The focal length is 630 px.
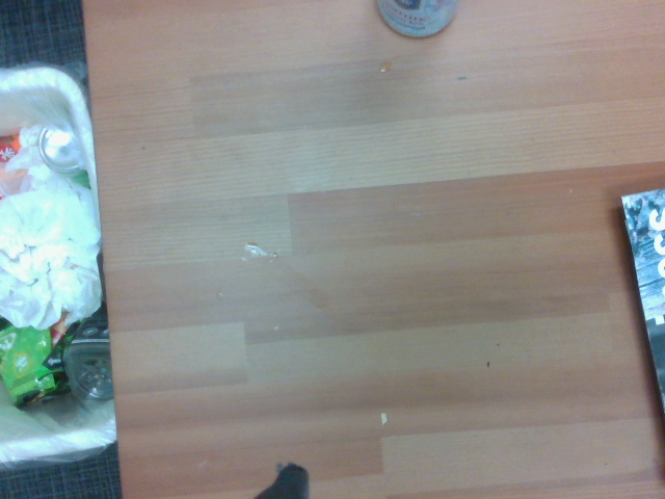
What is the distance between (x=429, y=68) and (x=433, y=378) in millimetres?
214

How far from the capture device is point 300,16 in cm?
43.9

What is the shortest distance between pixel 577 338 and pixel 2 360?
1.911ft

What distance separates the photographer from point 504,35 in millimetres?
437

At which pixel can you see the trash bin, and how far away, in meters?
[42,83], 0.522 meters

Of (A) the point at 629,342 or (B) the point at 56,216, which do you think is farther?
(B) the point at 56,216

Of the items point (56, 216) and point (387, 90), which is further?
point (56, 216)

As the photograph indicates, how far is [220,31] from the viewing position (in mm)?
440

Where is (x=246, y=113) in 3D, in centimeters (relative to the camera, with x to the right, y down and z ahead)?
(-6.0, -9.0, 43.8)

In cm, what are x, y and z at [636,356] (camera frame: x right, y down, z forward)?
(20.5, 7.6, 43.0)

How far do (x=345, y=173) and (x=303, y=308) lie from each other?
0.10 metres

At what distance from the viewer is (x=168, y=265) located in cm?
43.6

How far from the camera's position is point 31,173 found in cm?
61.4

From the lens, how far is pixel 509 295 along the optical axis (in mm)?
432

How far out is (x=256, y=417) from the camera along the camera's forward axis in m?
0.43

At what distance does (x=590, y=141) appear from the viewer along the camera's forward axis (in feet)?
1.43

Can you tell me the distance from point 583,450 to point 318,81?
1.014ft
